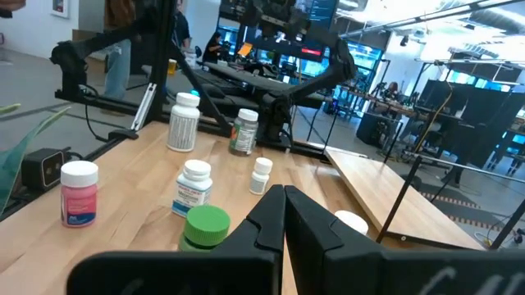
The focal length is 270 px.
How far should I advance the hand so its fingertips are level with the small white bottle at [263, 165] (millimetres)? 371 millimeters
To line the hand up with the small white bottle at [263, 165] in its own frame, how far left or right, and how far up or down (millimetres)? left by 5 millimeters and down by 152 millimeters
